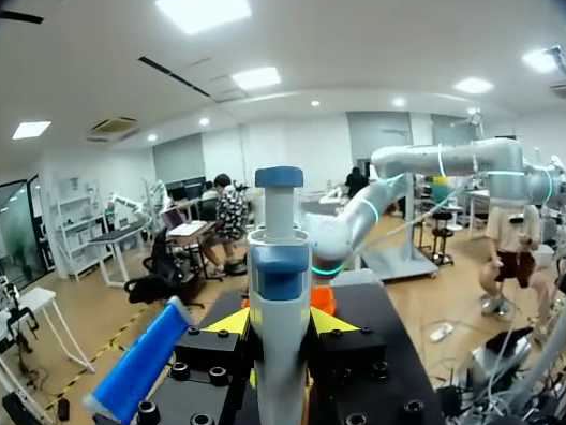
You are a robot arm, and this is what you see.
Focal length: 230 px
What distance is the spot at (x=262, y=38) from the camera at, in feet? 5.9
Check whether the distance from the camera to the pipette at (x=279, y=278) exceeds 0.1 ft. Return a boolean. true
Between the pipette at (x=279, y=278) and the spot at (x=216, y=43), how far is it, in feet? 8.1
whats closer to the camera the spot at (x=174, y=333) or the spot at (x=216, y=43) spot at (x=174, y=333)
At what distance from the camera does the spot at (x=98, y=309) appear, in feet? 6.3
How far away does the spot at (x=367, y=70) sit from the point where this was shot, in feet? 9.0
Is the spot at (x=124, y=191) farther from the camera than the spot at (x=349, y=64), or is it the other way around? spot at (x=124, y=191)
